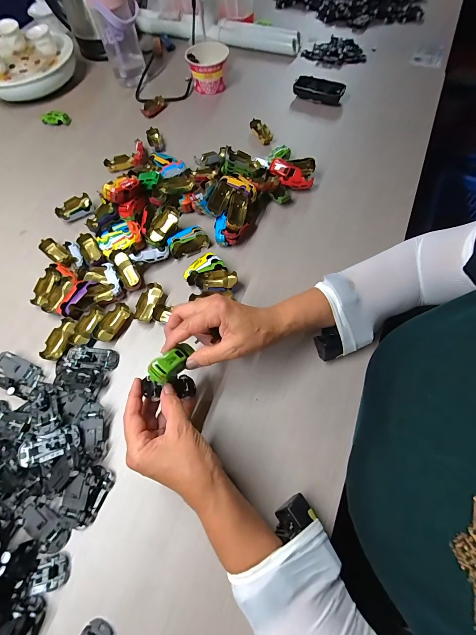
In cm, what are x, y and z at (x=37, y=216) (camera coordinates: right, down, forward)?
(-38.1, -19.3, 54.5)

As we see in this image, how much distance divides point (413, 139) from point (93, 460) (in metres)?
0.820

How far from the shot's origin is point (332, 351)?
375 mm

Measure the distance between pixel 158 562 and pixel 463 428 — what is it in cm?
33.8

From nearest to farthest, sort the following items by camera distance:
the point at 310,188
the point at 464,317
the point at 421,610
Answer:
the point at 421,610
the point at 464,317
the point at 310,188

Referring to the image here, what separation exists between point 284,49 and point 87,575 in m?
0.984

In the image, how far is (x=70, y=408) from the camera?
0.371 meters

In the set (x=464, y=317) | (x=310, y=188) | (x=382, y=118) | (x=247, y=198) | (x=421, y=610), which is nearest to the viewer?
(x=421, y=610)

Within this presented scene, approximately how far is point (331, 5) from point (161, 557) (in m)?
1.065

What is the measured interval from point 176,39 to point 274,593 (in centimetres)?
111.2

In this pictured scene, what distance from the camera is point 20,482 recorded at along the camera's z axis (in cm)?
33.4

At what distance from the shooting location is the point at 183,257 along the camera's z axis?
0.481 meters

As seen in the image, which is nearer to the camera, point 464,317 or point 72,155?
point 464,317

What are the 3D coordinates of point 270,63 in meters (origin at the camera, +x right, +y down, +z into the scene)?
(0.077, -0.596, 0.672)

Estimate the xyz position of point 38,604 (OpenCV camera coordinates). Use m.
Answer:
(-0.207, 0.298, 0.298)

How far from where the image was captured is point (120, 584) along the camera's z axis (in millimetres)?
307

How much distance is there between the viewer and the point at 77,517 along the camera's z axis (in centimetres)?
32.1

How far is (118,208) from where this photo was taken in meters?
0.482

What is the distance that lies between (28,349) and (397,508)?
0.484 metres

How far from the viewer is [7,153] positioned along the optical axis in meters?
0.623

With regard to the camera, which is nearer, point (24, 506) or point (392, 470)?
point (392, 470)

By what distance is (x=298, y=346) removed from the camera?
398 millimetres

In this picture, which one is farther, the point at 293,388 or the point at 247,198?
the point at 247,198
